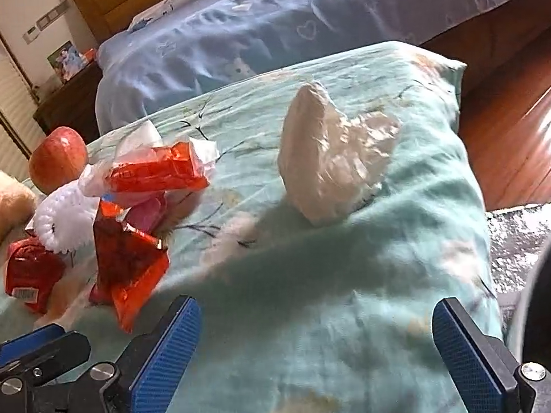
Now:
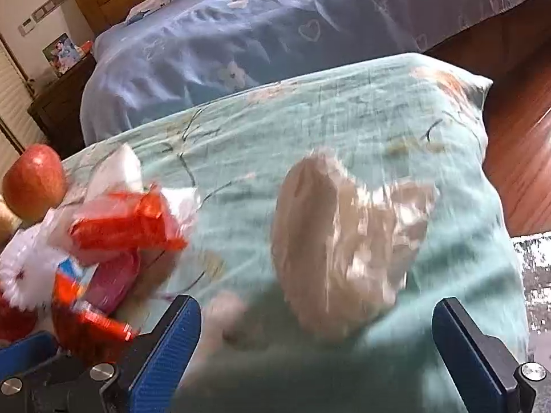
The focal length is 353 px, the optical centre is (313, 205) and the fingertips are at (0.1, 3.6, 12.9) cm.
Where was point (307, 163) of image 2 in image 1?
[304, 88]
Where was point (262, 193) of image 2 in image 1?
[269, 146]
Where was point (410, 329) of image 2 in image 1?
[384, 213]
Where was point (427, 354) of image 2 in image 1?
[398, 231]
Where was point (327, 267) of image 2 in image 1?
[319, 165]
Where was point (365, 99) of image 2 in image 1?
[352, 75]
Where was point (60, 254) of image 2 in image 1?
[93, 205]
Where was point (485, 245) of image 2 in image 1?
[443, 164]
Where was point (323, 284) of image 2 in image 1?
[316, 176]
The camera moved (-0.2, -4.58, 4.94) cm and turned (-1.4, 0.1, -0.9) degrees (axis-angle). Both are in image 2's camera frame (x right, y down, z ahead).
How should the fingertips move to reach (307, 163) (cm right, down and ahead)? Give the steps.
Same point in image 1: (304, 88)
Lens distortion: small
With the camera's turn undone = (304, 88) rotated by (1.4, -0.1, 0.9) degrees = (305, 78)
Shift in y = 78 - 163 = -85 px
Pixels from centre = 78 - 205 = -127 px
Depth = (focal length * move down - pixels from centre * move ahead) / shift = (353 * (-4.58) - (-127) * 4.94) / (-85) = (-1616.74 - (-627.38)) / (-85) = -989.36 / (-85) = 11.6 cm
Right of the camera = (x - centre x) * depth / focal length = (307 - 313) * 11.6 / 353 = -0.2 cm
Down from the camera = (y - centre y) * depth / focal length = (163 - 205) * 11.6 / 353 = -1.4 cm
Offset = (right, down, depth) - fingertips = (-0.2, -1.4, 11.6) - (0.1, 3.6, 12.9) = (-0.3, -5.0, -1.3) cm
Between the fingers? no
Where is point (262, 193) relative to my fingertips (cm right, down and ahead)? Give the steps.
Same point in image 1: (269, 146)
Lens distortion: small
With the camera's turn undone = (269, 146) rotated by (1.4, -0.1, 0.9) degrees = (269, 136)
Shift in y = 136 - 193 = -57 px
Pixels from centre = 136 - 205 = -69 px
Depth = (focal length * move down - pixels from centre * move ahead) / shift = (353 * (-4.58) - (-69) * 4.94) / (-57) = (-1616.74 - (-340.86)) / (-57) = -1275.88 / (-57) = 22.4 cm
Right of the camera = (x - centre x) * depth / focal length = (262 - 313) * 22.4 / 353 = -3.2 cm
Down from the camera = (y - centre y) * depth / focal length = (193 - 205) * 22.4 / 353 = -0.8 cm
Offset = (right, down, depth) - fingertips = (-3.2, -0.8, 22.4) - (0.1, 3.6, 12.9) = (-3.3, -4.4, 9.5) cm
Between the fingers? no
